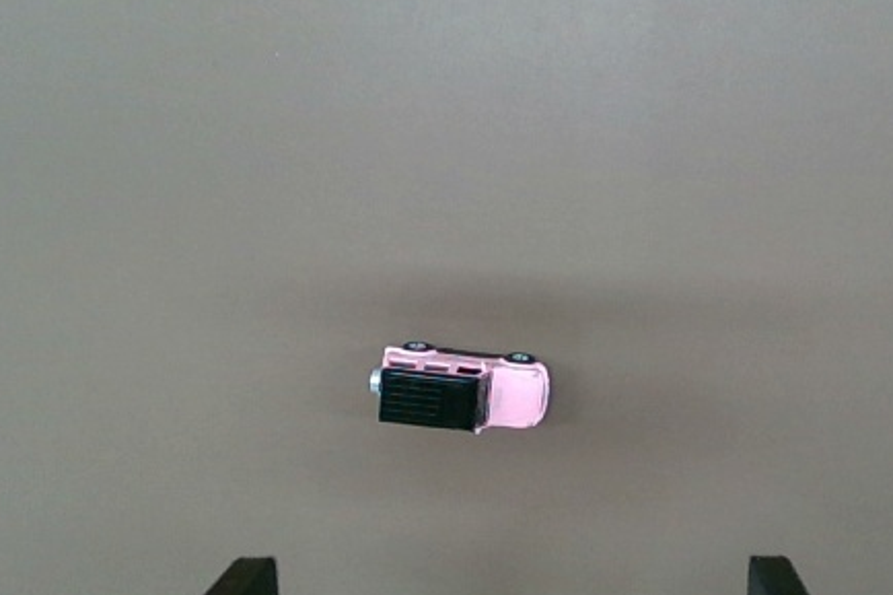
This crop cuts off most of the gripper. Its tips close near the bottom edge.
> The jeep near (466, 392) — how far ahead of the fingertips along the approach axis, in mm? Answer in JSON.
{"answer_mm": 407}
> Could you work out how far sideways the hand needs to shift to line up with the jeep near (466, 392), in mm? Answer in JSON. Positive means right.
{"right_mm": -62}
